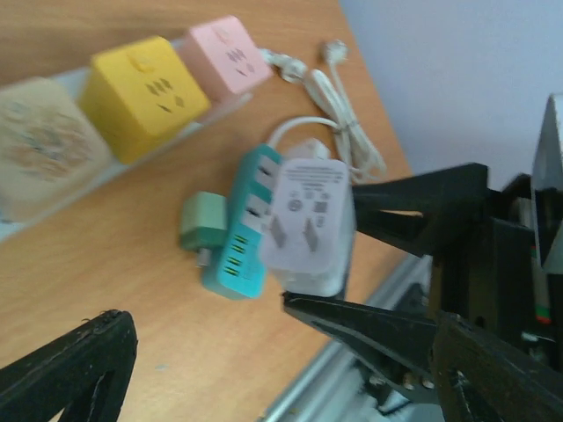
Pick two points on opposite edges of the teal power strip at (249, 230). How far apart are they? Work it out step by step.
Actual size: about 15.9 cm
Endpoints: (227, 296), (276, 152)
Size in pixels = sqrt((276 - 227)^2 + (296 - 152)^2) = 152 px
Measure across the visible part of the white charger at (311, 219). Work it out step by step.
Actual size: about 5.5 cm
Endpoints: (296, 292), (324, 160)
Size in pixels = sqrt((324 - 296)^2 + (292 - 160)^2) = 135 px
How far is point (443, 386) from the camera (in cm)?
8.5
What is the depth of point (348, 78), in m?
0.574
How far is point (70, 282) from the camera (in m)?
0.246
